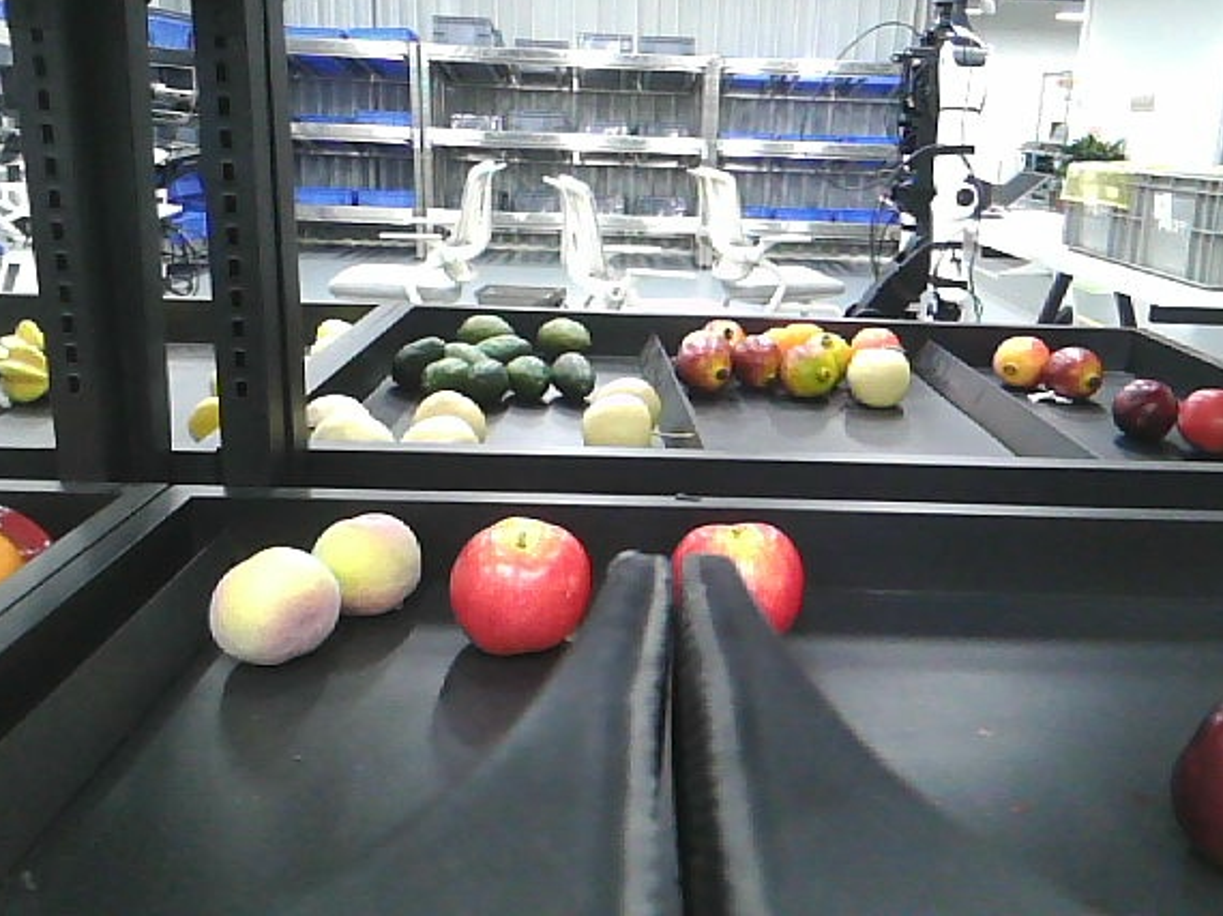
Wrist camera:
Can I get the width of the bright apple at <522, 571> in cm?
roughly 9.5cm

